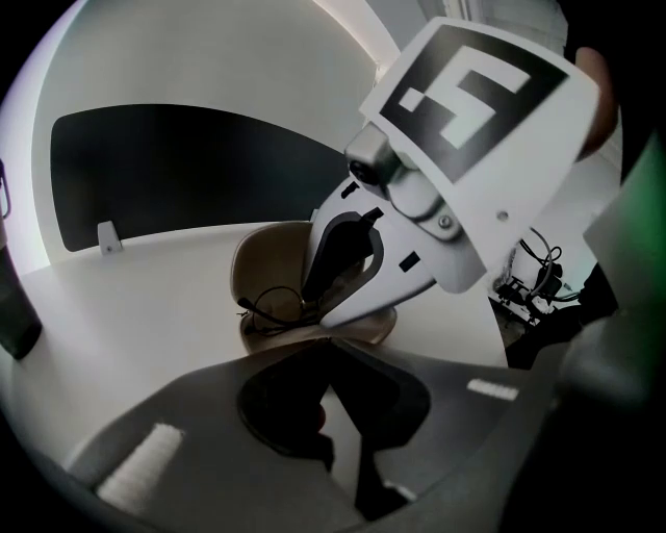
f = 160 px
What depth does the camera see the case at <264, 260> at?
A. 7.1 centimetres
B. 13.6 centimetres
B
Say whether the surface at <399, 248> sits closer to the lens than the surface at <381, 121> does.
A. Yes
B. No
B
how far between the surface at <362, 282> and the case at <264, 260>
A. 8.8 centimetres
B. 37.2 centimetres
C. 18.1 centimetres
A
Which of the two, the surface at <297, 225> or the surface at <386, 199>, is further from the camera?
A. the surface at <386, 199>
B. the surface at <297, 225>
B
